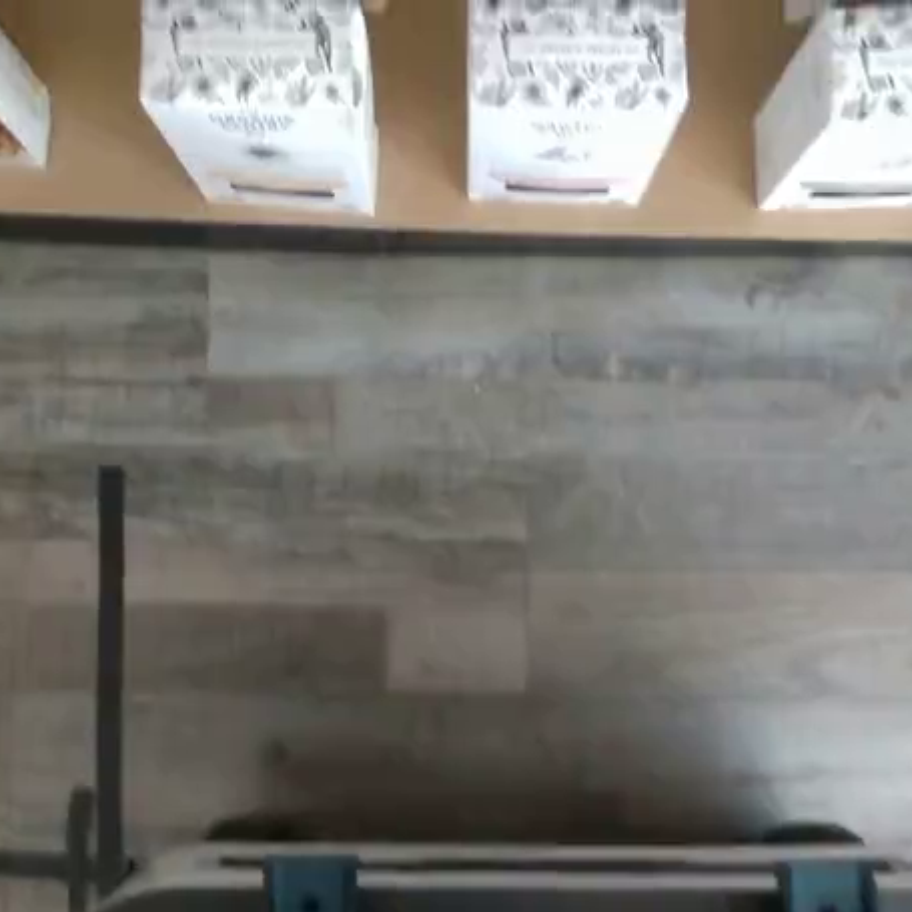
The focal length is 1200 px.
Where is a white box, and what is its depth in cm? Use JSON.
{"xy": [578, 81], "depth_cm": 67.7}
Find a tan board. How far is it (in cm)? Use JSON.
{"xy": [115, 171], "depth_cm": 86.1}
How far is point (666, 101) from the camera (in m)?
0.677
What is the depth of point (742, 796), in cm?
89.7
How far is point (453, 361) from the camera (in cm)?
92.4
